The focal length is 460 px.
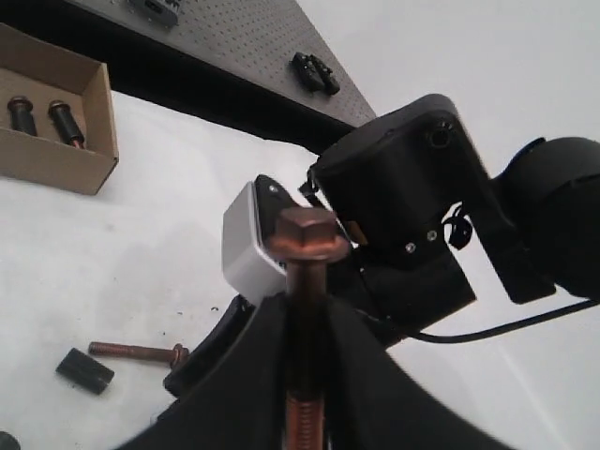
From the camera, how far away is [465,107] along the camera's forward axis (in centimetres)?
91.8

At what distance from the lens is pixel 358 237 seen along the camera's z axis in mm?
237

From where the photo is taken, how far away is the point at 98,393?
1.024 ft

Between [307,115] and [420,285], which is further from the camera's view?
[307,115]

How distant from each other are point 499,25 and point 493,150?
0.24 m

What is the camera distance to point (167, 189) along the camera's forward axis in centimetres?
50.7

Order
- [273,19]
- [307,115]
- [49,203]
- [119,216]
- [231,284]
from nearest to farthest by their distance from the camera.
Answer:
[231,284] < [49,203] < [119,216] < [307,115] < [273,19]

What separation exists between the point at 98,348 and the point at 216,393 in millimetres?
299

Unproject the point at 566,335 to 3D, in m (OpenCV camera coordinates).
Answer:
(0.422, 0.206, 0.741)

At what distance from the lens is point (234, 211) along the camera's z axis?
0.22 m

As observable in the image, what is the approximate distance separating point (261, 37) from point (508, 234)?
0.77 metres

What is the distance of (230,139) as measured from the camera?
0.67 metres

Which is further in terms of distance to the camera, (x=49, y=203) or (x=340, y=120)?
(x=340, y=120)

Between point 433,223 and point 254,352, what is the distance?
16.0cm

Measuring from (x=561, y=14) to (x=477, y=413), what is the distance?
2.187ft

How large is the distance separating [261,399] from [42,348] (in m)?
0.30

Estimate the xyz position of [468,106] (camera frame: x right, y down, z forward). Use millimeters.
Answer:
(329, -195, 915)

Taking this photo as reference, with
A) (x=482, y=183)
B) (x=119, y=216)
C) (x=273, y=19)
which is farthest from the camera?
(x=273, y=19)

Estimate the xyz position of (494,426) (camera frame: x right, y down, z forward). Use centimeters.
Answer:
(25.7, 29.3, 62.0)

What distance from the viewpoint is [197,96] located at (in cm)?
69.7

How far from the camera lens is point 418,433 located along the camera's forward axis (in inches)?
2.47

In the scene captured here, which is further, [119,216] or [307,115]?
[307,115]

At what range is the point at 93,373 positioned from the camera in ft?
1.02
